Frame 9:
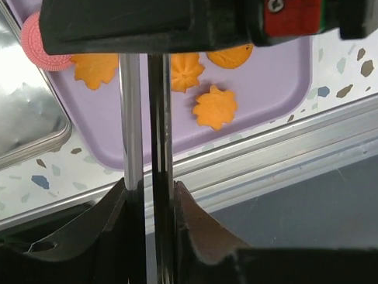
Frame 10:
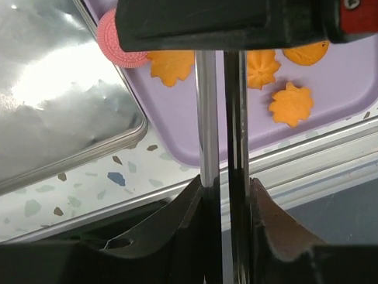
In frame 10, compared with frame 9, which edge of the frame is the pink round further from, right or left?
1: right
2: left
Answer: 2: left
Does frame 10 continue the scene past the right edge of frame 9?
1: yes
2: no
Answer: 2: no
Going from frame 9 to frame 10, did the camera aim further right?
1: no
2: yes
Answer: 1: no
